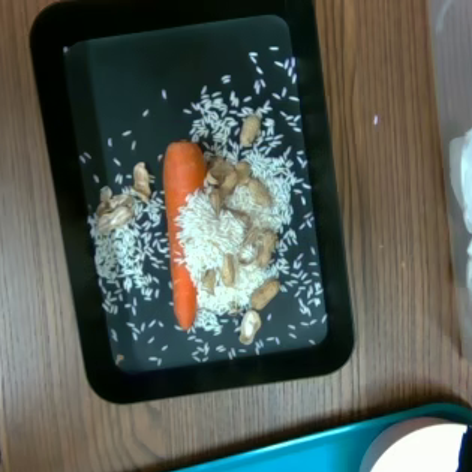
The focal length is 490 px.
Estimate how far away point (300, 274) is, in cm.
36.7
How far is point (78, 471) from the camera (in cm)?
37.9
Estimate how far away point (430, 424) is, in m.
0.34
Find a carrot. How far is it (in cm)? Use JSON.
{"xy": [186, 171], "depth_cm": 33.0}
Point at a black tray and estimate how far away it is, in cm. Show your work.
Position in the image: (80, 21)
Opposite edges: (59, 208), (332, 169)
Apparent size = √((332 - 59)² + (208 - 169)²) = 276 px
Actual size ≈ 20.2 cm
Depth = focal length · actual size / apparent size = 490 · 20.2 / 276 = 35.9 cm
